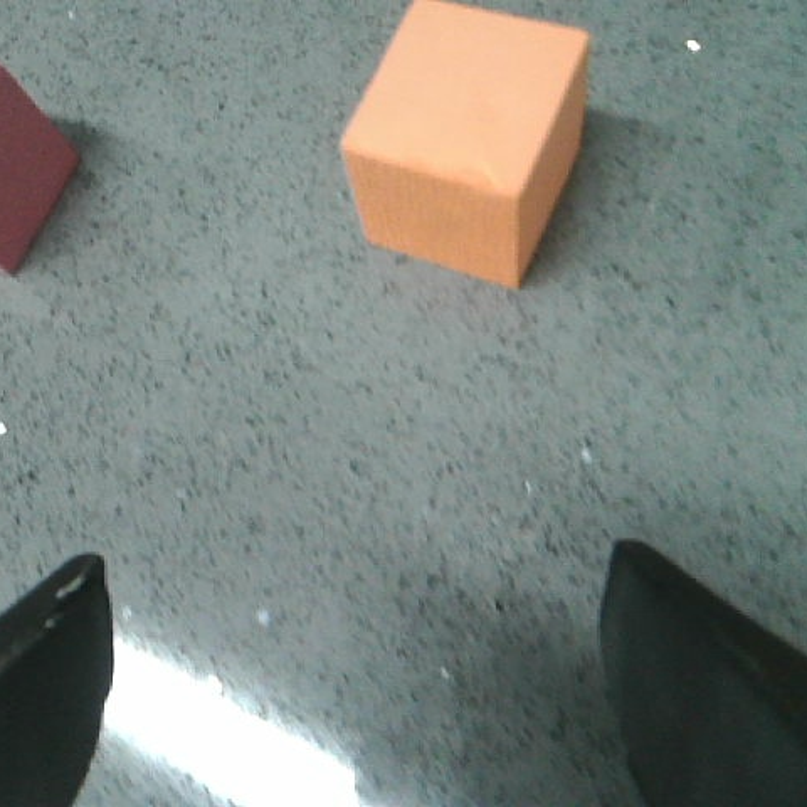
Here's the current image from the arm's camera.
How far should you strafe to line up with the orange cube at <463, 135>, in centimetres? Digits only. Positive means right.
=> 2.8
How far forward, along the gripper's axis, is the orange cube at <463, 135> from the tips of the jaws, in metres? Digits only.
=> 0.163
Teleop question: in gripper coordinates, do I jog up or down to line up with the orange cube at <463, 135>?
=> up
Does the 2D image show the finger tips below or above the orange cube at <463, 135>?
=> below
